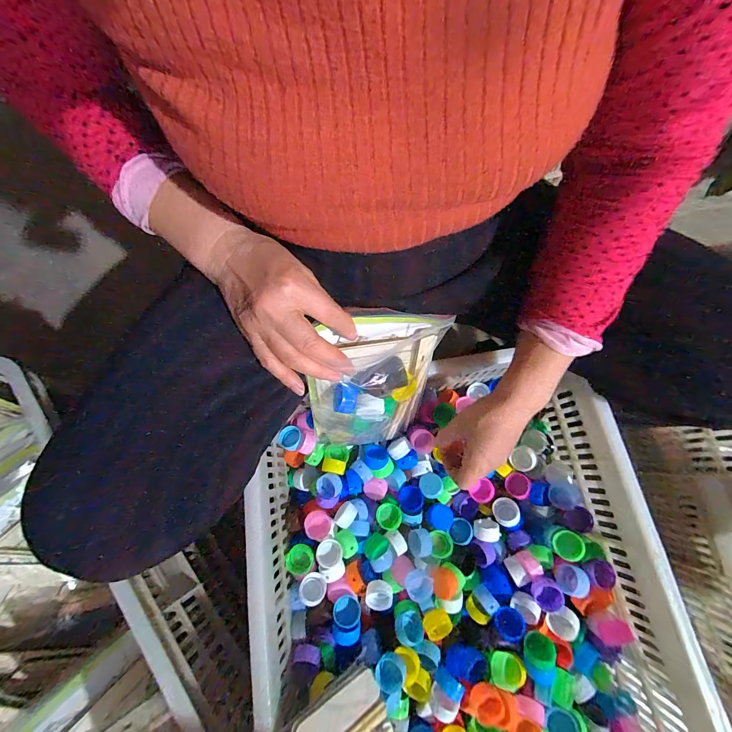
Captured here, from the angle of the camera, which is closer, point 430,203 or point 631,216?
point 430,203

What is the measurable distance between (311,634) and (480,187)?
482 mm

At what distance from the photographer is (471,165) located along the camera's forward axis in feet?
0.640

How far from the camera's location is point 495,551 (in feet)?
1.394

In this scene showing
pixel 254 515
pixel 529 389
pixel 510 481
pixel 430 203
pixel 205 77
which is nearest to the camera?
pixel 205 77

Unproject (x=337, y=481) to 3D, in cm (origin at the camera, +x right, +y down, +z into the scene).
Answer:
(-3.8, 15.6, 44.9)

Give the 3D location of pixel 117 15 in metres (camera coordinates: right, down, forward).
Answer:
(-0.118, -0.167, 0.159)

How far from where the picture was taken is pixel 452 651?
0.389 m

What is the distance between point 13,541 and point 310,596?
1.035 feet

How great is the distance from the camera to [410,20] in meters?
0.143

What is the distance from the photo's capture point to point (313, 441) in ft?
1.516

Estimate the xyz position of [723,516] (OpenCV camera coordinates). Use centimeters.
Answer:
(46.6, 19.7, 43.5)

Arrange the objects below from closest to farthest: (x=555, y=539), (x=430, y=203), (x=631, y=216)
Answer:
(x=430, y=203) < (x=631, y=216) < (x=555, y=539)

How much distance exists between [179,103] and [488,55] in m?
0.166

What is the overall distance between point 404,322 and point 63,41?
0.325 metres

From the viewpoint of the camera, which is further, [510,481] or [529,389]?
[510,481]

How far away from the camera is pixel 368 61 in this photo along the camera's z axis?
15.8 centimetres

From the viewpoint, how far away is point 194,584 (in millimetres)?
435

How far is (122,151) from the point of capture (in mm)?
270

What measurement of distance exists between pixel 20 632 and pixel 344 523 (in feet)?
1.133

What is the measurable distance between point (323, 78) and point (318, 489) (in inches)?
16.69

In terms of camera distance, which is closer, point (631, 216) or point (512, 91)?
point (512, 91)

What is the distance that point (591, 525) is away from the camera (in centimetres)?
41.5
